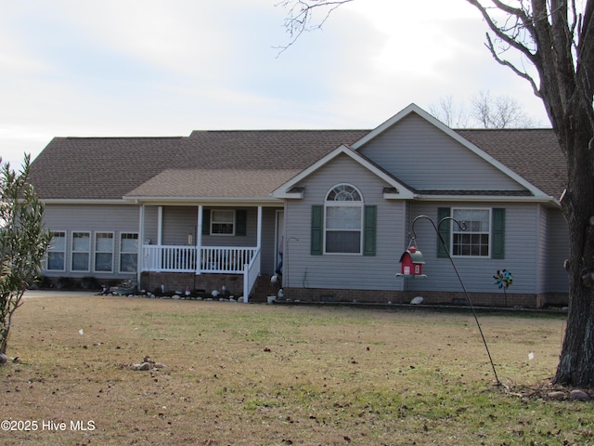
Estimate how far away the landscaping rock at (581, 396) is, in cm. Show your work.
Endpoints: (569, 394), (590, 398)
Actual span: about 23.6 cm
Span in the image = sqrt((590 - 569)^2 + (398 - 394)^2) = 21 px
Focal length: about 740 px
Distance from the camera = focal length * actual span / span in the image = 740 * 23.6 / 21 = 831.6 cm
